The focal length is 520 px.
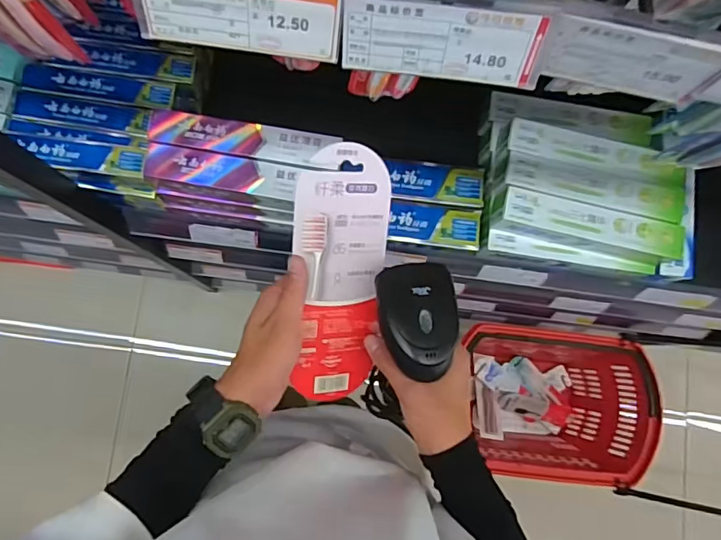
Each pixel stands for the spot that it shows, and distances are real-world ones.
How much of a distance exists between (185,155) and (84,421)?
182.7cm

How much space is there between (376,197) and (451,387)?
0.165 meters

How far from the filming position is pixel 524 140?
0.643 meters

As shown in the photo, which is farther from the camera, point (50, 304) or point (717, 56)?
point (50, 304)

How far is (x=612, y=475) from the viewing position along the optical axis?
1153 mm

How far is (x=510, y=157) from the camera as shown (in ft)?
2.110

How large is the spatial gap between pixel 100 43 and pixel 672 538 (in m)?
1.819

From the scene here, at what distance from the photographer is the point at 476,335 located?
3.772 ft

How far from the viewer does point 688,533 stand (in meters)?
1.459

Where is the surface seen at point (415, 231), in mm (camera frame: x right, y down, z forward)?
(72, -52, 690)

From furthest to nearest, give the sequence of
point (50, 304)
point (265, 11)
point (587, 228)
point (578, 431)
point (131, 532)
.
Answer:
point (50, 304), point (578, 431), point (587, 228), point (131, 532), point (265, 11)

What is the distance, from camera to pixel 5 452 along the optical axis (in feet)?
5.792

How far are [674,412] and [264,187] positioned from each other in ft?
5.031

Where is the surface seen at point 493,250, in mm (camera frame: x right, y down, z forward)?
(177, -26, 700)

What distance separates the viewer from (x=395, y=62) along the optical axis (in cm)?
27.0

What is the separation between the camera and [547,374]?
141.9 cm

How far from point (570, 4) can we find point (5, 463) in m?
2.182

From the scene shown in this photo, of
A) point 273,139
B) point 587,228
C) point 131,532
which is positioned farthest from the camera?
point 587,228

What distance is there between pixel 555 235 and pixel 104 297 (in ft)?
5.687

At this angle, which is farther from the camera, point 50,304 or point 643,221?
point 50,304

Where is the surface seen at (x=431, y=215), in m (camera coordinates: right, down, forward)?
(0.092, -0.071, 0.686)

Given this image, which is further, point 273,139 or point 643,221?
point 643,221

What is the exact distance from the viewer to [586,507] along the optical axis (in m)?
1.738
